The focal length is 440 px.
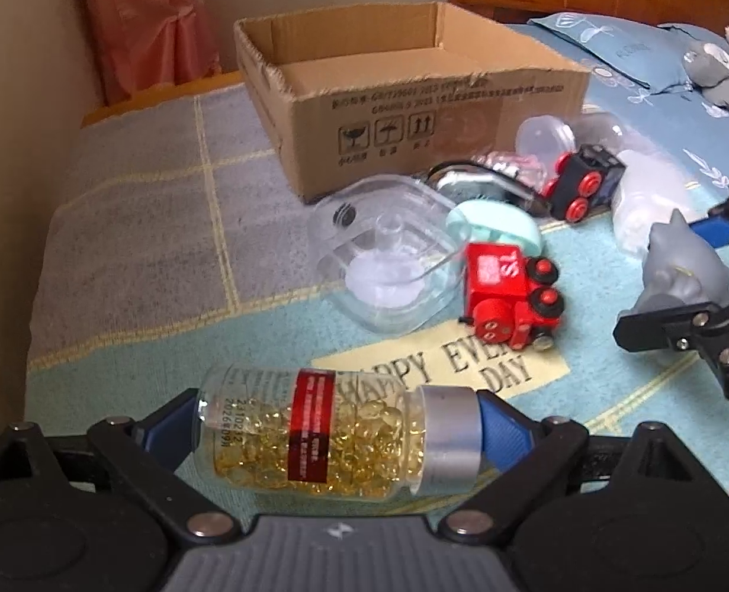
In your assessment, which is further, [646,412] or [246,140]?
[246,140]

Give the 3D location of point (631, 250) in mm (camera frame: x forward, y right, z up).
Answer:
(261, 183, 30)

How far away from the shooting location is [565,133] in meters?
0.271

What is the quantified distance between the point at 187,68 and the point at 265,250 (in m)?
0.686

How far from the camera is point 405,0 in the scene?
3.518 ft

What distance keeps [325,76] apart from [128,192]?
0.748ft

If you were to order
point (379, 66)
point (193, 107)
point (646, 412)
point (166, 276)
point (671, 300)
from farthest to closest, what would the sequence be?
point (379, 66) > point (193, 107) > point (166, 276) > point (646, 412) > point (671, 300)

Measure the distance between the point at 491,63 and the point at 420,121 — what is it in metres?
0.211

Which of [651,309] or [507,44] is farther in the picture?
[507,44]

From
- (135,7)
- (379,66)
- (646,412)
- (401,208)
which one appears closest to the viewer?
(646,412)

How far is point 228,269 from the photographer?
0.246m

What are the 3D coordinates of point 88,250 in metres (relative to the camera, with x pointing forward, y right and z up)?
(0.249, -0.181, 0.030)

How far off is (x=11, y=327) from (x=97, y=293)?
14.4 centimetres

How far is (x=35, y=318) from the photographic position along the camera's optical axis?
212 mm

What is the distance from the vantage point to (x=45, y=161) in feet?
1.315

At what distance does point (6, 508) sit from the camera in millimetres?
48

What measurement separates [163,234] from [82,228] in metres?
0.069

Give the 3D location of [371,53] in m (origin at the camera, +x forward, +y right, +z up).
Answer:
(0.458, 0.011, 0.281)

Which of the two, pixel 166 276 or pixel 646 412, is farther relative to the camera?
pixel 166 276

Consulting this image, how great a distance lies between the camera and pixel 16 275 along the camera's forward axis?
11.83 inches

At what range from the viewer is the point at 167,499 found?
0.212 ft

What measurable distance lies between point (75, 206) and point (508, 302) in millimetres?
306

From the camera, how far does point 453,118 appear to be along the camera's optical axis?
27.8cm
